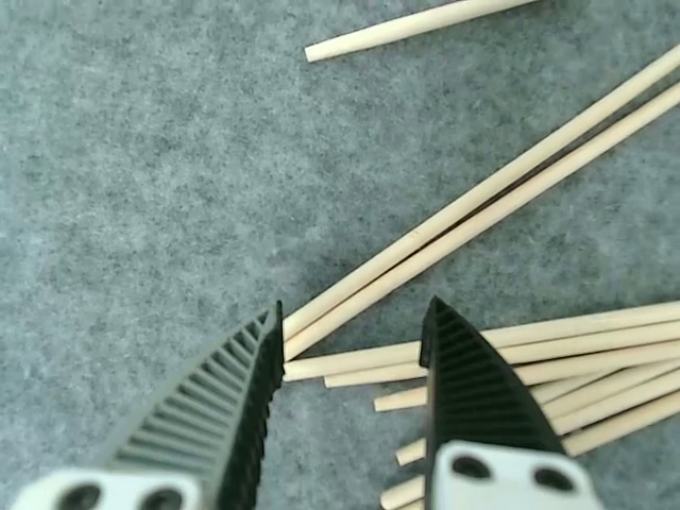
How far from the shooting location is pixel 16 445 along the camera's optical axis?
14.9 cm

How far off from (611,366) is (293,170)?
0.374ft

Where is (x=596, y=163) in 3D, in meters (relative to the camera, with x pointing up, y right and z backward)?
(0.030, 0.079, -0.149)

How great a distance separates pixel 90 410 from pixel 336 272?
0.285 ft

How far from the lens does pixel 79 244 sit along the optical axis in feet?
0.481

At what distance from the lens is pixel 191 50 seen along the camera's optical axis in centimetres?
14.5

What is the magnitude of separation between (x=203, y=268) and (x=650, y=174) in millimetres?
141

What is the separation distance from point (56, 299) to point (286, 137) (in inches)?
3.38

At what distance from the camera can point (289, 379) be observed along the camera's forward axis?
0.143 m

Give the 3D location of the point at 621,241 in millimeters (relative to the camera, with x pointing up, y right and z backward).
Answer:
(5, 87, -149)

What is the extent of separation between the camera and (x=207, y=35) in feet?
0.475

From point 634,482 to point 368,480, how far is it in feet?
0.281

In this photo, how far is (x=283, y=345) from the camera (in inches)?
4.91

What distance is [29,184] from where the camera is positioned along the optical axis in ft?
0.478

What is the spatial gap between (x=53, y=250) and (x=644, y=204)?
0.598 ft

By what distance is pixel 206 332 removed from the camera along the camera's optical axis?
14.8 centimetres

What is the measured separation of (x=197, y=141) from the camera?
0.478 ft

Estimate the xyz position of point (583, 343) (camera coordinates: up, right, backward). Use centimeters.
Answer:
(-2.5, 7.3, -14.4)
